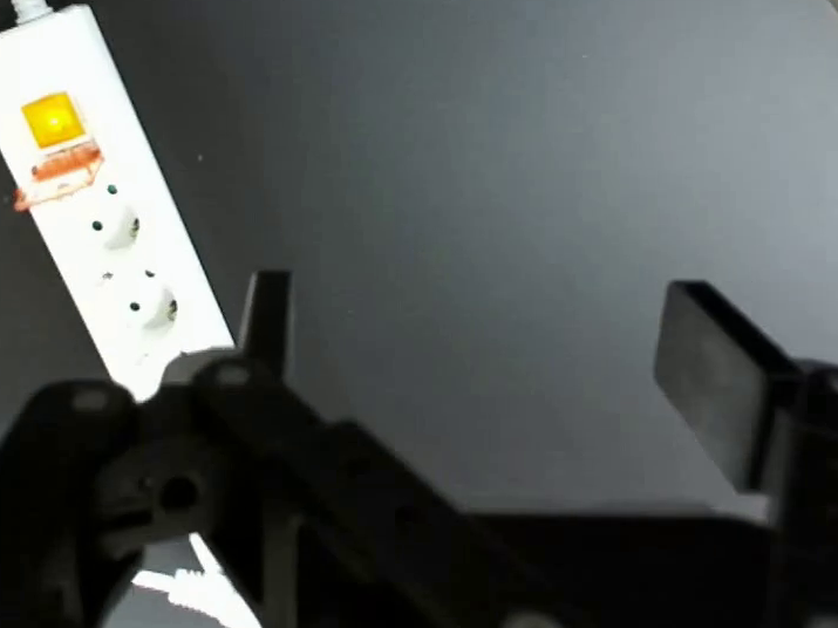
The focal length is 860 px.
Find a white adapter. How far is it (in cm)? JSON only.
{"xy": [41, 72], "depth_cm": 34.8}
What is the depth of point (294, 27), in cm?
37.6
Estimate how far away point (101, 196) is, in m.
0.37
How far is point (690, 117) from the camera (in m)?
0.39
